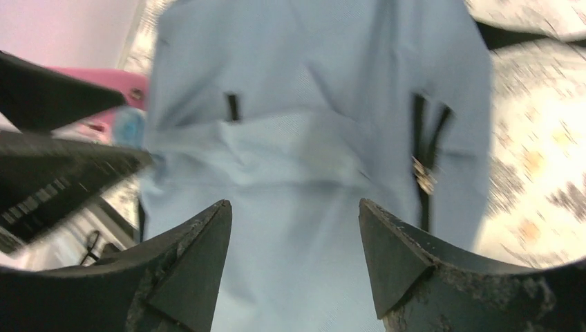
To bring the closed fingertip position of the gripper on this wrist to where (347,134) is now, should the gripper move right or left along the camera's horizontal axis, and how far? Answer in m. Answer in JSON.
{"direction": "right", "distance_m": 0.036}

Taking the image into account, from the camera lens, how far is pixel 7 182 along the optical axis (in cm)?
15.0

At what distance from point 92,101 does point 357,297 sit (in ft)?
0.843

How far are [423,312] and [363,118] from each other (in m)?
0.157

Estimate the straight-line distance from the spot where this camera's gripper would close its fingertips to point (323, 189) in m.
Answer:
0.082

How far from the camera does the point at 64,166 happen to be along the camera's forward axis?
16.3 centimetres

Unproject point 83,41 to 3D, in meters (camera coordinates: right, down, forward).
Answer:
(-0.372, -0.223, 0.517)

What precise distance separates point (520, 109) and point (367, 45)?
0.149 m

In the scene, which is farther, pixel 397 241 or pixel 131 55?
pixel 131 55

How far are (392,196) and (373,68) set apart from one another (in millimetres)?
92

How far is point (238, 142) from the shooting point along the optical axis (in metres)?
0.236

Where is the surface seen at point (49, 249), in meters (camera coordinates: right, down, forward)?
(-0.477, 0.155, 0.572)

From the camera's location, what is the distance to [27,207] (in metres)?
0.159

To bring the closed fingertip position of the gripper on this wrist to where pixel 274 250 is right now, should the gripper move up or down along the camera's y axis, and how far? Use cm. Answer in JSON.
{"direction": "down", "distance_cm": 5.0}

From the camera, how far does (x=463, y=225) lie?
214mm

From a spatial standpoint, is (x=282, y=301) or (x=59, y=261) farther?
(x=59, y=261)

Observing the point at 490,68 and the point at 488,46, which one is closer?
the point at 490,68

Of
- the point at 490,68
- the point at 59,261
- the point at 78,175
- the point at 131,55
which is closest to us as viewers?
the point at 78,175

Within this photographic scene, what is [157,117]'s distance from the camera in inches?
11.27

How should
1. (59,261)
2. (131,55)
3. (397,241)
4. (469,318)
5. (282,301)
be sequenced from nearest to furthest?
(469,318)
(397,241)
(282,301)
(131,55)
(59,261)

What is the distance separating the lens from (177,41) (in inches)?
11.97

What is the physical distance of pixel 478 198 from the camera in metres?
0.218

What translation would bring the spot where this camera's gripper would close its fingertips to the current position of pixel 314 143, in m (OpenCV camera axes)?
(0.014, -0.036, 0.058)

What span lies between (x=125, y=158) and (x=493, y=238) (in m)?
0.295

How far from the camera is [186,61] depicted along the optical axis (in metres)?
0.294

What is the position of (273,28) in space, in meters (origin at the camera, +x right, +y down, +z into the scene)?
(-0.018, -0.118, 0.251)
